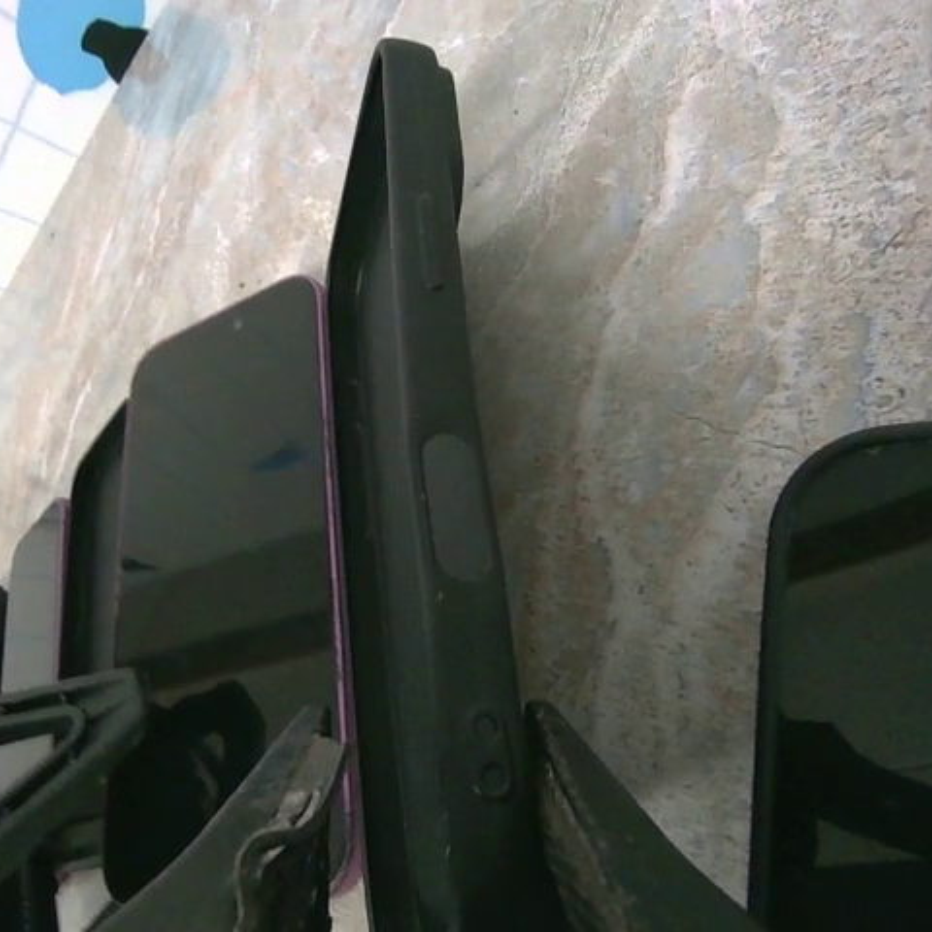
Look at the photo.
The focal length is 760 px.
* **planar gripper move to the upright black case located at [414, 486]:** Left by 0 centimeters and up by 3 centimeters.
